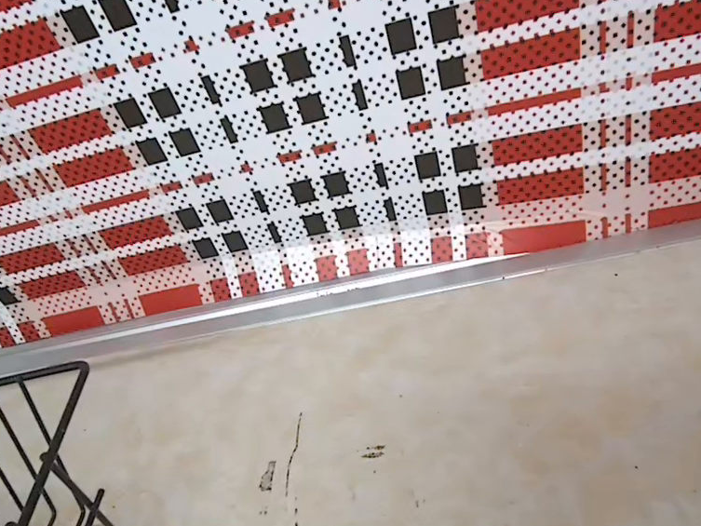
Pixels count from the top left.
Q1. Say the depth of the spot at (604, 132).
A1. Approx. 48.7 centimeters.

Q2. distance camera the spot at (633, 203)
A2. Approx. 51.1 centimeters.

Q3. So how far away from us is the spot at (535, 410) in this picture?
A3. Approx. 39.9 centimeters.

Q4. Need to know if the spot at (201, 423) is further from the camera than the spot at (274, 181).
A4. No.

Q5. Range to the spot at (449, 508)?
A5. Approx. 36.4 centimeters.

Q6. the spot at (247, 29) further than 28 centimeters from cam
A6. Yes.

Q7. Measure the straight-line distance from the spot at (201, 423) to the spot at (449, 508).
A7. Approx. 20.7 centimeters.

